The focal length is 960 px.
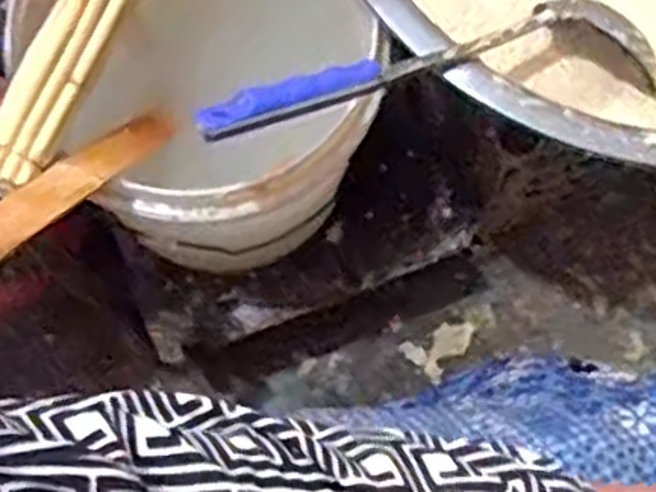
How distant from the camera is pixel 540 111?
61.4cm

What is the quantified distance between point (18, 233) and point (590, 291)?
0.631 m

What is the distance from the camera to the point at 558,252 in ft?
3.223

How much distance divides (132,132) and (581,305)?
0.530m

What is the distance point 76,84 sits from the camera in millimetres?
592

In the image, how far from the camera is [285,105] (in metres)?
0.552

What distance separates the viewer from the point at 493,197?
34.45 inches

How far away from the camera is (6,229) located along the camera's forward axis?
20.52 inches

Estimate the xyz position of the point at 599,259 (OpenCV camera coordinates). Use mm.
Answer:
(279, 14, 985)

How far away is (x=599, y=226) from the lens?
993 mm

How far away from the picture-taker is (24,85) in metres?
0.580

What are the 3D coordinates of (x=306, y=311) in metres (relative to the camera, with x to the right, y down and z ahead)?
(-0.018, 0.057, 0.837)

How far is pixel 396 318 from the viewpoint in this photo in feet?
3.144

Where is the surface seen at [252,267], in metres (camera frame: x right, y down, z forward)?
(-0.065, 0.018, 0.827)
